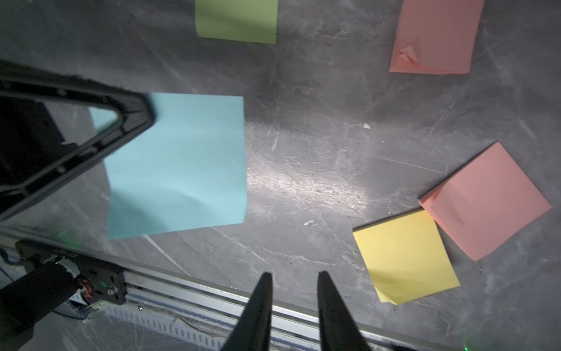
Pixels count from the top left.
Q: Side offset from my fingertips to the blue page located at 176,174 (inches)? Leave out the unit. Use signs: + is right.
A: -2.7
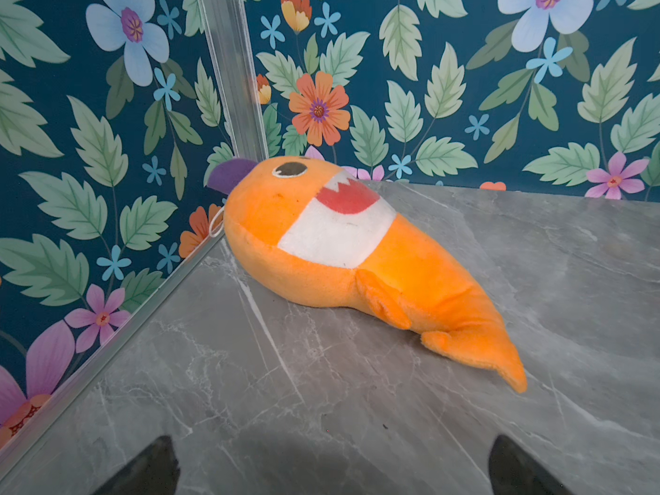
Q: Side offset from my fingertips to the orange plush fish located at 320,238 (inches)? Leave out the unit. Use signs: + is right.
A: -0.4
